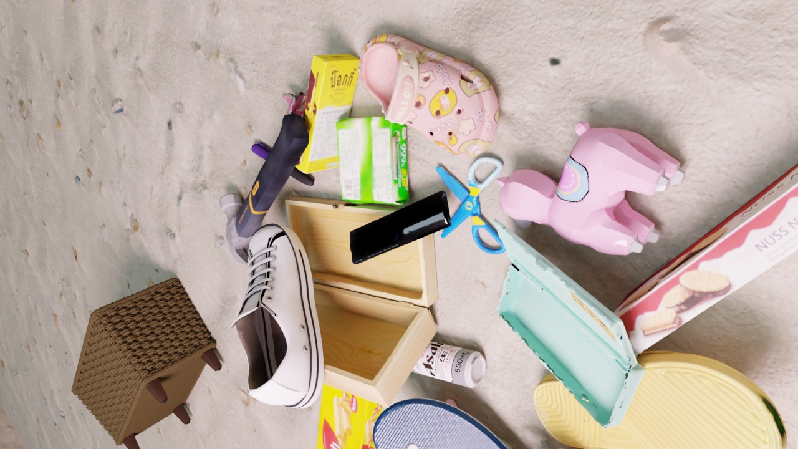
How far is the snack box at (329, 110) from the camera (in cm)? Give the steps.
Opposite edges: (337, 54), (315, 172)
Physical size parallel to the image plane ≈ 15.2 cm
Apparent size = √((337 − 315)² + (172 − 54)²) = 120 px
Focal length ≈ 570 px
Depth = focal length × physical size ÷ apparent size = 570 × 15.2 ÷ 120 = 72.2 cm
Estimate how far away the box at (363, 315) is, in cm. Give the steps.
Opposite edges: (342, 202), (387, 406)
Physical size parallel to the image plane ≈ 28.1 cm
Apparent size = √((387 − 342)² + (406 − 202)²) = 209 px
Depth = focal length × physical size ÷ apparent size = 570 × 28.1 ÷ 209 = 76.6 cm
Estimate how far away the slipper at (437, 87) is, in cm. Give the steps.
Opposite edges: (360, 58), (496, 129)
Physical size parallel to the image plane ≈ 16.6 cm
Apparent size = √((496 − 360)² + (129 − 58)²) = 153 px
Depth = focal length × physical size ÷ apparent size = 570 × 16.6 ÷ 153 = 61.8 cm
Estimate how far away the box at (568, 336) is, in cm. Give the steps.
Opposite edges: (494, 224), (639, 383)
Physical size parallel to the image plane ≈ 20.6 cm
Apparent size = √((639 − 494)² + (383 − 224)²) = 215 px
Depth = focal length × physical size ÷ apparent size = 570 × 20.6 ÷ 215 = 54.6 cm
